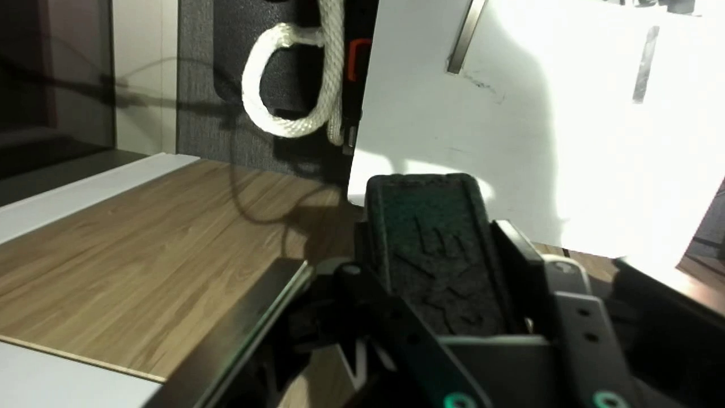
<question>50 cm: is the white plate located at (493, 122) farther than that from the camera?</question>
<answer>nope</answer>
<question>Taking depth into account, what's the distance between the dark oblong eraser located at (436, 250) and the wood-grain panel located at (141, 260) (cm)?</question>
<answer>69.3 cm</answer>
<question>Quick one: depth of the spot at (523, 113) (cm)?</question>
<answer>34.6 cm</answer>
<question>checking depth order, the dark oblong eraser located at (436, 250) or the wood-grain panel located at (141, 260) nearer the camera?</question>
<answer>the dark oblong eraser</answer>
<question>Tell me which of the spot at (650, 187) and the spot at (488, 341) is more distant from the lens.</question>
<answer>the spot at (650, 187)</answer>
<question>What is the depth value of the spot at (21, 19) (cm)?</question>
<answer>112.1 cm</answer>
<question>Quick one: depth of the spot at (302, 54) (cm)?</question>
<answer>40.2 cm</answer>
